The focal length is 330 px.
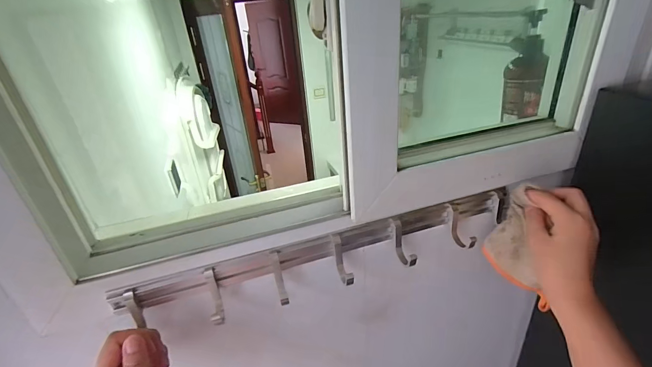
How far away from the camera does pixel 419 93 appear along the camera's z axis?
2.67 metres

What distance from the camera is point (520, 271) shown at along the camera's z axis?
1.369 feet

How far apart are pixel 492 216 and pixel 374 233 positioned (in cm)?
17.7

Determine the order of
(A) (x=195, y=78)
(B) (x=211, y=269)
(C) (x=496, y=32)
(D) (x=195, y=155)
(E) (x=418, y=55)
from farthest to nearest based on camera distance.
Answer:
(E) (x=418, y=55), (A) (x=195, y=78), (C) (x=496, y=32), (D) (x=195, y=155), (B) (x=211, y=269)

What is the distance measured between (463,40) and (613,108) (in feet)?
6.37

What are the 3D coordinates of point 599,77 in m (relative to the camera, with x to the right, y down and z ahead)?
(0.357, -0.138, 0.431)

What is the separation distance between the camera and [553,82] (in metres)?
0.46

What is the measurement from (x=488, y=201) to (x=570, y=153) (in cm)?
12.8

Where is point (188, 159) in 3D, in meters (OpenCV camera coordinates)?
(-0.665, -0.114, 1.593)

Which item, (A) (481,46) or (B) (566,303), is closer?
(B) (566,303)

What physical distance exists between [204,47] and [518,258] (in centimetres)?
217.9

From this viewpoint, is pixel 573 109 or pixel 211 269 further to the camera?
pixel 573 109

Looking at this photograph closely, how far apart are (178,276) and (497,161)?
15.88 inches

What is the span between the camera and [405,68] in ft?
8.52

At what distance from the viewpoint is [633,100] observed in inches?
14.74

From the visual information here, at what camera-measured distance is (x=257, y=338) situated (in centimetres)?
43.0

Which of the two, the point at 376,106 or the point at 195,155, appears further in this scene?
the point at 195,155

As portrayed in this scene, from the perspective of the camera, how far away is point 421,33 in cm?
246.7

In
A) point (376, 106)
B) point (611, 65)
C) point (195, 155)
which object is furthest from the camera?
point (195, 155)

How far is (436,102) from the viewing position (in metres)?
2.49

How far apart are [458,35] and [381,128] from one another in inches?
83.02

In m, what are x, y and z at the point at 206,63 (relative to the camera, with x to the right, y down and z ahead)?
(-0.802, -0.802, 2.215)

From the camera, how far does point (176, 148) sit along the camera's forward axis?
1.58 meters
